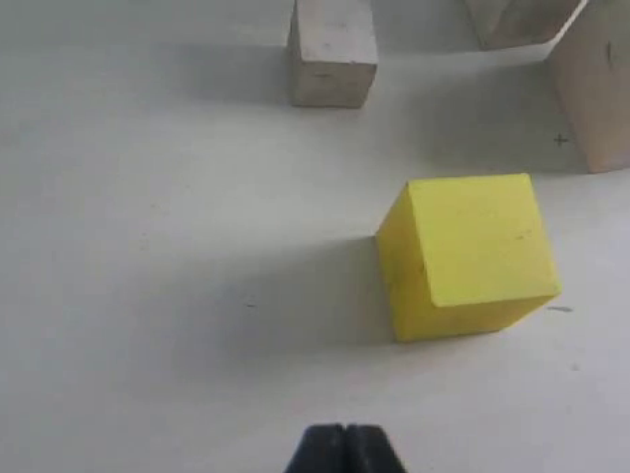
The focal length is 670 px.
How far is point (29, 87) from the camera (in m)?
0.342
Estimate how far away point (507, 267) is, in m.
0.290
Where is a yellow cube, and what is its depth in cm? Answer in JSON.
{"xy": [465, 252], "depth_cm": 28.8}
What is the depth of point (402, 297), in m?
0.317
